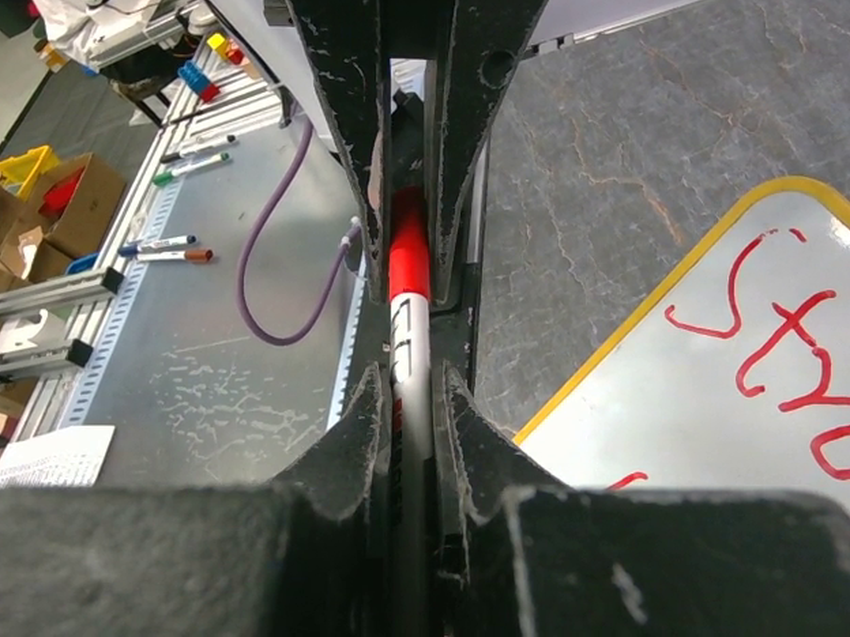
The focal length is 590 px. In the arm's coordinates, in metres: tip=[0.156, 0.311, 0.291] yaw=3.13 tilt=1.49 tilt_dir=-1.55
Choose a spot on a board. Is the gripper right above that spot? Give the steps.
Board: at (798, 370)
Going straight down, the gripper lands at: (601, 572)
Gap right in the image: about 0.106 m
Gap up in the image: about 0.033 m
Image right, in the arm's axes = (cos(yaw), sin(yaw)) = (cos(3.13), sin(3.13)) = (-1.000, 0.012)
Image up, in the arm's axes = (-sin(yaw), cos(yaw)) = (-0.012, -1.000)
Move = gap right * image right + gap up * image up = 0.106 * (-1.000, 0.012) + 0.033 * (-0.012, -1.000) = (-0.106, -0.032) m
Goal = tip + move = (0.156, 0.311) + (-0.106, -0.032) = (0.050, 0.279) m
Length of the move = sqrt((-0.106)^2 + (-0.032)^2) = 0.111 m
Lined up (within 0.02 m)? 0.111 >= 0.02, so no
